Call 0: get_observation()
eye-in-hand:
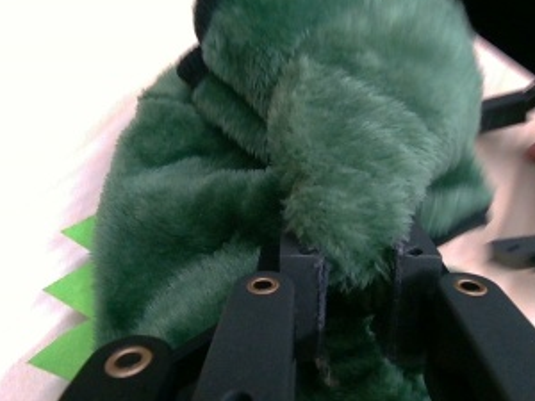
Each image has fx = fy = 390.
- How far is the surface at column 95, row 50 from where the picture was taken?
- Close to 21.5 centimetres.
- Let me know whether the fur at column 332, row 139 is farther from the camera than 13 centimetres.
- No
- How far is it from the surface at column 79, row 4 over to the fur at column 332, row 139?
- Close to 20.9 centimetres.
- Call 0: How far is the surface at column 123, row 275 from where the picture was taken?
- It's roughly 11.4 centimetres from the lens.
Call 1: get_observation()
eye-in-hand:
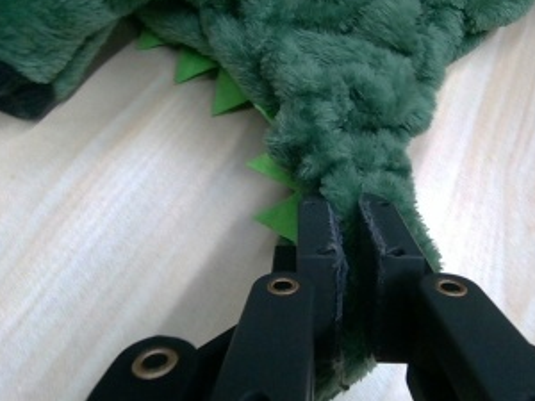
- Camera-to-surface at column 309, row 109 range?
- 9.9 centimetres or so.
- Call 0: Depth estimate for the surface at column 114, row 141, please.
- Roughly 19.0 centimetres.
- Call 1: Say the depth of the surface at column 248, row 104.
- Close to 15.3 centimetres.
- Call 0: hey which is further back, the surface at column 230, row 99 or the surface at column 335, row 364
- The surface at column 230, row 99 is further.
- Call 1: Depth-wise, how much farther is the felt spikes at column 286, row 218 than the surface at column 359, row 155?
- Roughly 2.8 centimetres.
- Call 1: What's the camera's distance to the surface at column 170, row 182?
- 13.7 centimetres or so.
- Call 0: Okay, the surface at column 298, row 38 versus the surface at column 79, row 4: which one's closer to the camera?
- The surface at column 298, row 38 is in front.
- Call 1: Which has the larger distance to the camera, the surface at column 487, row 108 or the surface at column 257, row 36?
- The surface at column 487, row 108, by depth.
